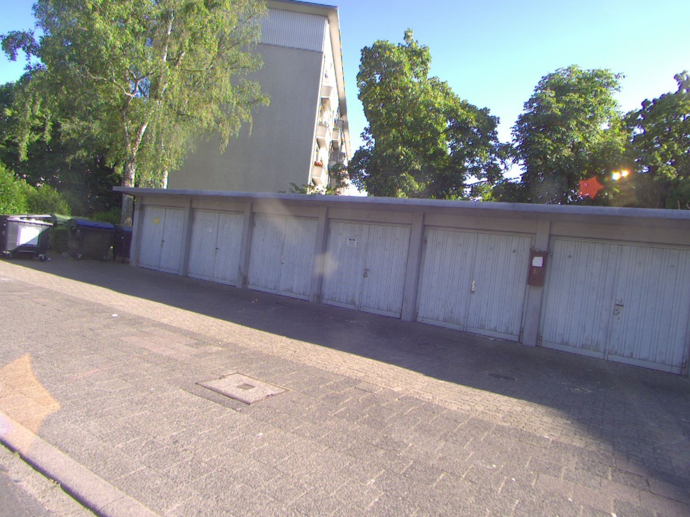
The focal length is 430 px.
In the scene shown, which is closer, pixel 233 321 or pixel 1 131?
pixel 233 321

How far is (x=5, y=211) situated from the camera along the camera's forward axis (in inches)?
560

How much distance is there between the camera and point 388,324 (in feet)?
31.4

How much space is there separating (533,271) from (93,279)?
35.9 ft

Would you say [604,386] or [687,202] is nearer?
[604,386]

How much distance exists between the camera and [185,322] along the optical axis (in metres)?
7.43

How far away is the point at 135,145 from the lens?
20947 millimetres

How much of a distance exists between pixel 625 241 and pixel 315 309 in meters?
6.93

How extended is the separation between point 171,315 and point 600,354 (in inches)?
321

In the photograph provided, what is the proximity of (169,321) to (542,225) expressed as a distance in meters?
7.29

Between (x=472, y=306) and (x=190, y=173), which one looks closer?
(x=472, y=306)

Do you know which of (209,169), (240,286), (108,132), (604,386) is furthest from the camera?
(209,169)

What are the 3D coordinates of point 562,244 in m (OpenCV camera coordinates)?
(4.47, -0.27, 8.47)

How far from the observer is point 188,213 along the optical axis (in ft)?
48.5

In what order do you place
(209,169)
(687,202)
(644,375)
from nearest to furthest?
1. (644,375)
2. (687,202)
3. (209,169)

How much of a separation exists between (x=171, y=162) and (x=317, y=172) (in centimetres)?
1091

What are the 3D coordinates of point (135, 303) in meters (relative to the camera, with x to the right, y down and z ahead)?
(-4.09, 0.87, 8.65)

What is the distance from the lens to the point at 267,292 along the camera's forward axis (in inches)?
505

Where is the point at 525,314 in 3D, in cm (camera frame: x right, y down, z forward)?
(385, 114, 880)

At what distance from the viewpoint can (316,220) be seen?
12014 mm

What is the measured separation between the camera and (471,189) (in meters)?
19.8

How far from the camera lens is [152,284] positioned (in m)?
12.2

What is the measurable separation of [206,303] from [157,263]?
6.91 m
